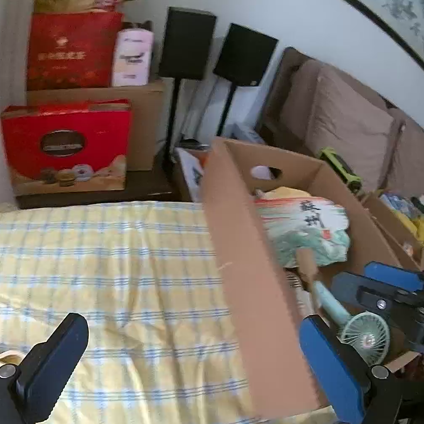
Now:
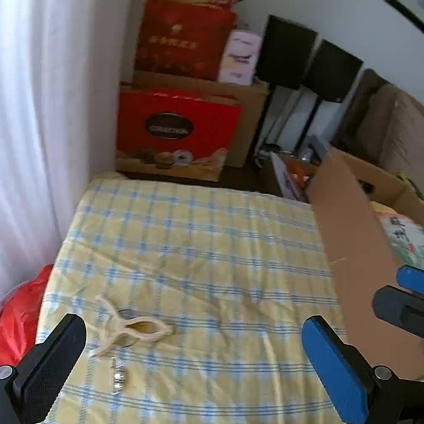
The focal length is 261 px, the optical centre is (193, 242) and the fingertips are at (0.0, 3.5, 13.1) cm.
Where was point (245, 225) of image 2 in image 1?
[116, 241]
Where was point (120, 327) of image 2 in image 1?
out of view
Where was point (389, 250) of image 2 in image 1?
[266, 247]
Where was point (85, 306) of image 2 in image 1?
out of view
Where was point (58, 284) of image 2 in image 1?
out of view
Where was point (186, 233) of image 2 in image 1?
[54, 260]
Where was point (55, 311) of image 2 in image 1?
out of view
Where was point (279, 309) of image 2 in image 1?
[148, 330]
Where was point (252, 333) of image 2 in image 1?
[113, 360]
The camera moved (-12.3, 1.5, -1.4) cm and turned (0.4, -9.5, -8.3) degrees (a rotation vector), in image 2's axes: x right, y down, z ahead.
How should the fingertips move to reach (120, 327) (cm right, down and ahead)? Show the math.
In image 1: out of view, so can't triangulate
Estimated depth ≈ 24.5 cm
Right of the camera ≈ -7.3 cm
Down from the camera ≈ 8.5 cm
Offset = (right, down, depth) - fingertips = (-7.3, 8.5, 24.5) - (0.0, 3.5, 13.1) = (-7.3, 5.0, 11.4) cm
Would the fingertips close on that exact spot? no
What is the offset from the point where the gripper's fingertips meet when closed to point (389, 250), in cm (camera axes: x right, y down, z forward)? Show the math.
In image 1: (266, 247)
Lens distortion: too large to triangulate
Estimated depth ≈ 24.2 cm
Right of the camera ≈ 23.1 cm
Down from the camera ≈ 0.9 cm
Offset = (right, down, depth) - fingertips = (23.1, 0.9, 24.2) - (0.0, 3.5, 13.1) = (23.1, -2.6, 11.1) cm
Would the fingertips close on that exact spot? no
